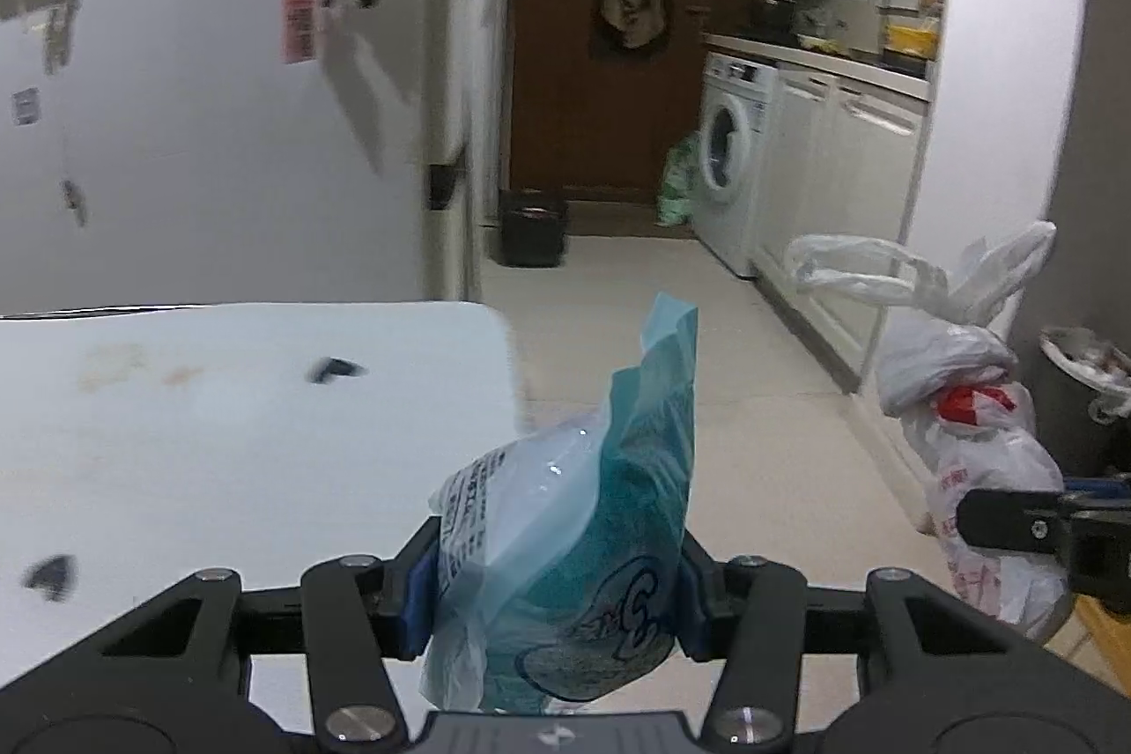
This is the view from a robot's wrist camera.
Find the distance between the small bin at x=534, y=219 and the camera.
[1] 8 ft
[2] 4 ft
[1]
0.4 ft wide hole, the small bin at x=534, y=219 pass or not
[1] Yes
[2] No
[2]
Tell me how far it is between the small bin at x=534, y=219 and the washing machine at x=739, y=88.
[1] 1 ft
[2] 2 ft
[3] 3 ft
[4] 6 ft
[3]
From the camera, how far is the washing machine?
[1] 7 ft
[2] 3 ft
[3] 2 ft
[1]
